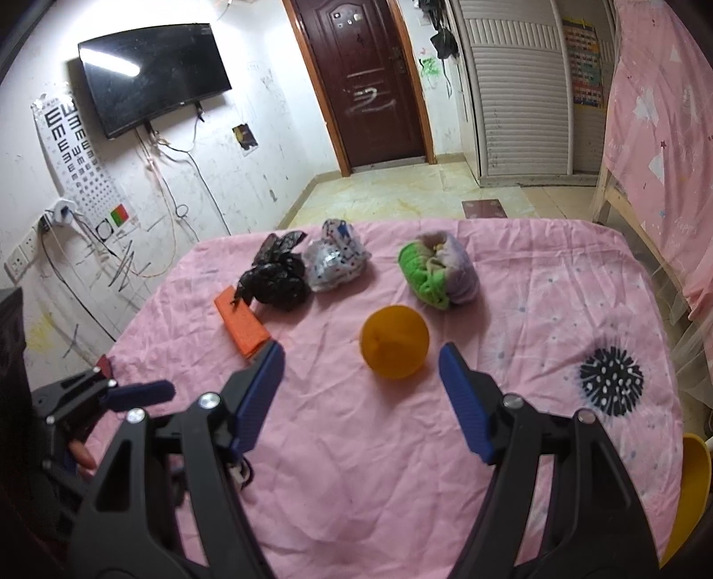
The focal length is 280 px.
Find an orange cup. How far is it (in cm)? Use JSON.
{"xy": [395, 341], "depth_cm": 14.6}
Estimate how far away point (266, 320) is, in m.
0.224
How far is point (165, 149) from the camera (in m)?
0.952
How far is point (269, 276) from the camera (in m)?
0.217
